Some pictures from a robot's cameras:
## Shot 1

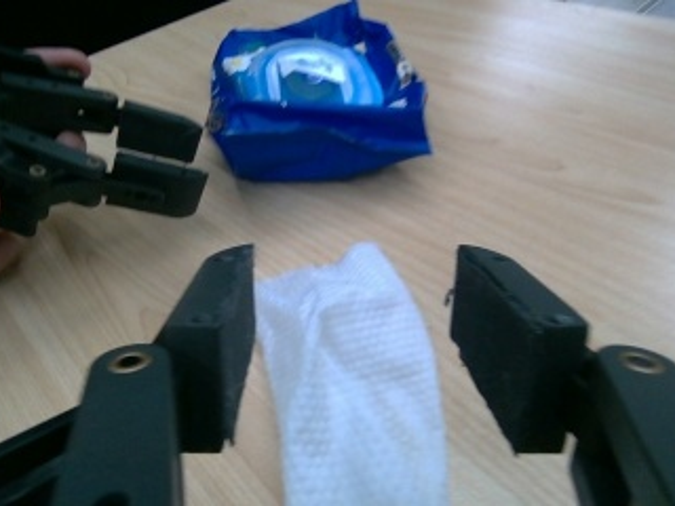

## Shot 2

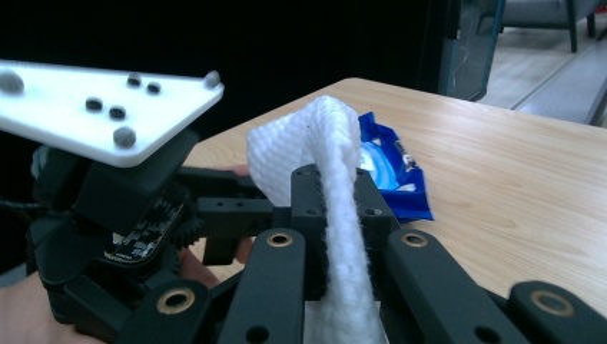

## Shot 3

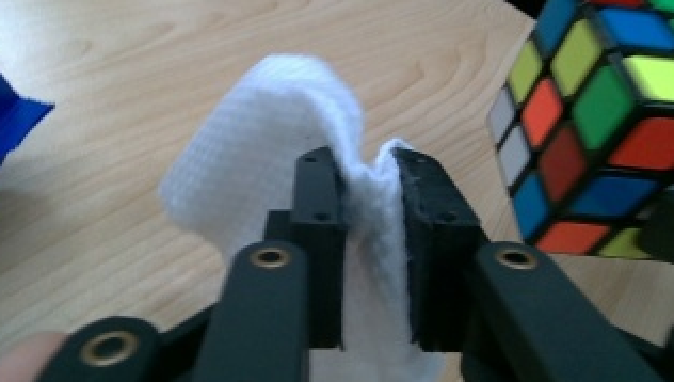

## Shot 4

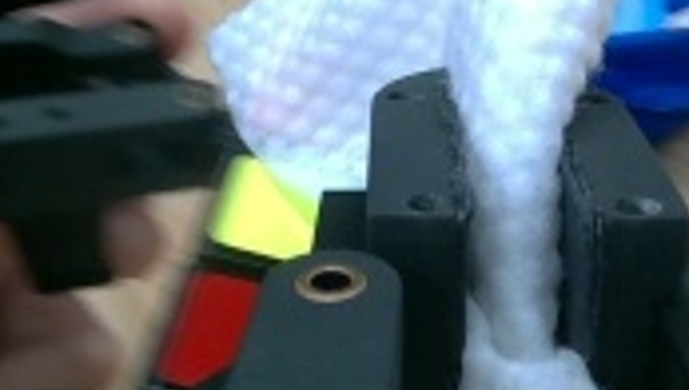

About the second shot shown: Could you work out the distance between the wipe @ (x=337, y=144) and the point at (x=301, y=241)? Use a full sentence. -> As the crow flies, the wipe @ (x=337, y=144) to the point at (x=301, y=241) is 40 millimeters.
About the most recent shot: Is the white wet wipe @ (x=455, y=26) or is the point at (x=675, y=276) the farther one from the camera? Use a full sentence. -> Given the white wet wipe @ (x=455, y=26) and the point at (x=675, y=276), the farther one from the lens is the white wet wipe @ (x=455, y=26).
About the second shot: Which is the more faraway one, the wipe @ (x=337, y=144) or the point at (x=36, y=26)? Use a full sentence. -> For the wipe @ (x=337, y=144) versus the point at (x=36, y=26), the deeper object is the point at (x=36, y=26).
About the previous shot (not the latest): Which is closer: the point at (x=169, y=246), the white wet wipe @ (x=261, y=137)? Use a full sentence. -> Comparing how far the point at (x=169, y=246) and the white wet wipe @ (x=261, y=137) are from the camera, the nearer is the white wet wipe @ (x=261, y=137).
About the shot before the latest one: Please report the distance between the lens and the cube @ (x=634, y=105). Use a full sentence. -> In camera coordinates, the cube @ (x=634, y=105) has a depth of 96 millimeters.
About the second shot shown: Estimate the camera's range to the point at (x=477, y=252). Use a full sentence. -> The estimated depth of the point at (x=477, y=252) from the camera is 266 millimeters.
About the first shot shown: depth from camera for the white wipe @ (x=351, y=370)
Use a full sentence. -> Seen from the camera, the white wipe @ (x=351, y=370) lies at a depth of 179 millimeters.
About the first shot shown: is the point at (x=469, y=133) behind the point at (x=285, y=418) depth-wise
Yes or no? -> yes
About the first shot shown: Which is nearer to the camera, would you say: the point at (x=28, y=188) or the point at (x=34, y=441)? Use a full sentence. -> Between the point at (x=34, y=441) and the point at (x=28, y=188), the nearer to the camera turns out to be the point at (x=34, y=441).
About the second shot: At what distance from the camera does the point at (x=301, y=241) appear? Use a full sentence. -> Measured from the camera, the point at (x=301, y=241) is 71 millimeters away.
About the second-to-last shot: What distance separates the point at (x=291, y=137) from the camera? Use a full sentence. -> The point at (x=291, y=137) appears at a camera distance of 102 millimeters.
